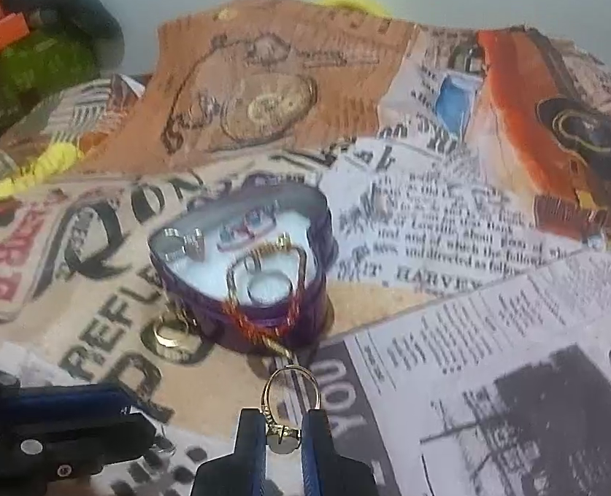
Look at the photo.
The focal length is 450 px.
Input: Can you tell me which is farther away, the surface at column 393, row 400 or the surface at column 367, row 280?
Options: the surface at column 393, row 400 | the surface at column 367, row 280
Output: the surface at column 367, row 280
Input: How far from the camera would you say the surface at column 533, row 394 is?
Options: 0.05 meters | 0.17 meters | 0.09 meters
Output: 0.17 meters
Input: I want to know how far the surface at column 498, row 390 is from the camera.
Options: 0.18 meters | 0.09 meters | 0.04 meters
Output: 0.18 meters
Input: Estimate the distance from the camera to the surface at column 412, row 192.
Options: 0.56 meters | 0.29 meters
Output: 0.29 meters
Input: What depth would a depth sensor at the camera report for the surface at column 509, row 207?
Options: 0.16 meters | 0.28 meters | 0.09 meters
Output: 0.28 meters
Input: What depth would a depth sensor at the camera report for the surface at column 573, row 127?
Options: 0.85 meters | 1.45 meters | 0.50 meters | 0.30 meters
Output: 0.50 meters
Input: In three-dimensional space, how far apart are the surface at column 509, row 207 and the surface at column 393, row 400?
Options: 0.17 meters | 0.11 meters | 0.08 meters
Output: 0.17 meters
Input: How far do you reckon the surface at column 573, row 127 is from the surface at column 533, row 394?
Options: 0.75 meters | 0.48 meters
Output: 0.48 meters
